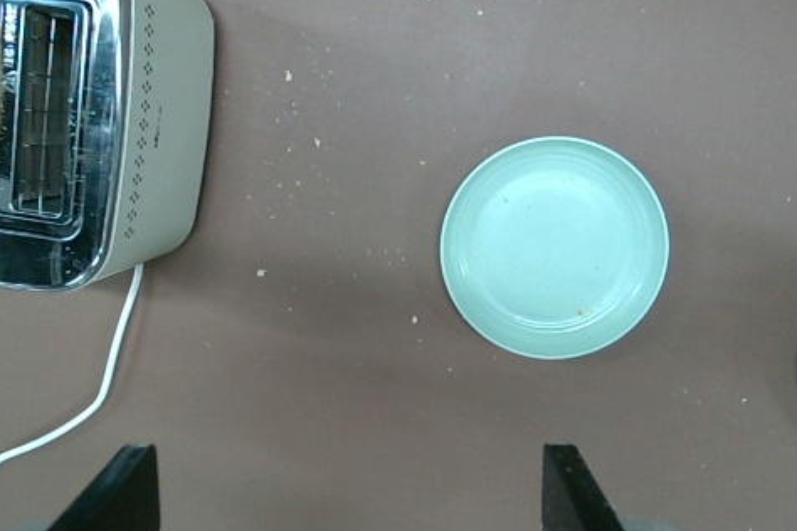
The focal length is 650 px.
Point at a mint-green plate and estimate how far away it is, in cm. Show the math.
Position in the image: (554, 234)
Endpoints: (441, 247), (668, 247)
Span in pixels = 668 - 441 = 227 px
Real span ≈ 19.8 cm
Depth = focal length · real span / span in pixels = 650 · 19.8 / 227 = 56.7 cm
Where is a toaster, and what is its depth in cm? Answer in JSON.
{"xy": [91, 192], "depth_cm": 43.2}
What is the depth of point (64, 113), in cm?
45.3
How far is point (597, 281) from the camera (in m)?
0.585
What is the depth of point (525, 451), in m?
0.615
